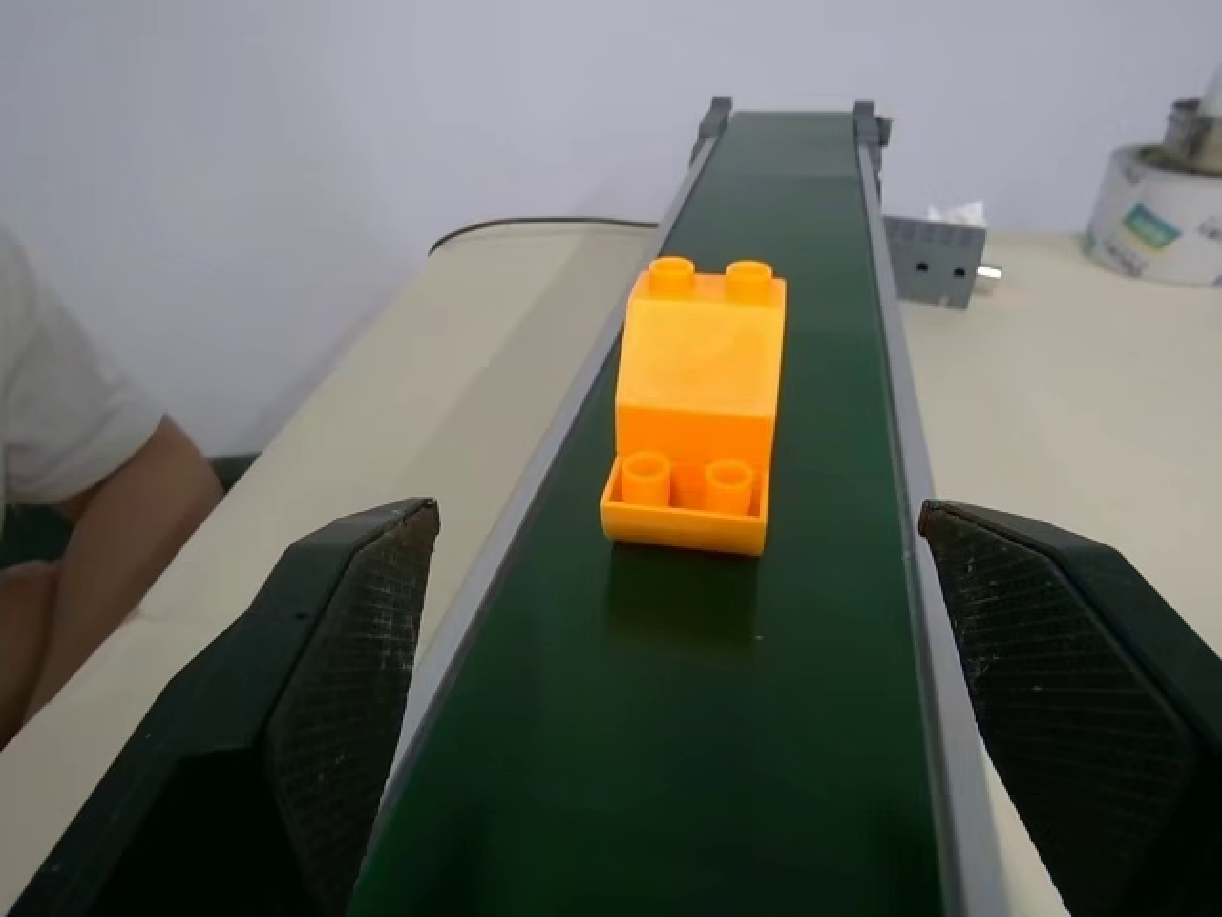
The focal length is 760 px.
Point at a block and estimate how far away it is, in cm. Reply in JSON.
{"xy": [697, 405], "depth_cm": 14.0}
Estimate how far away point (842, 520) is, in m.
0.15
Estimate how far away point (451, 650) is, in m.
0.13
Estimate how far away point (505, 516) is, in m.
0.15
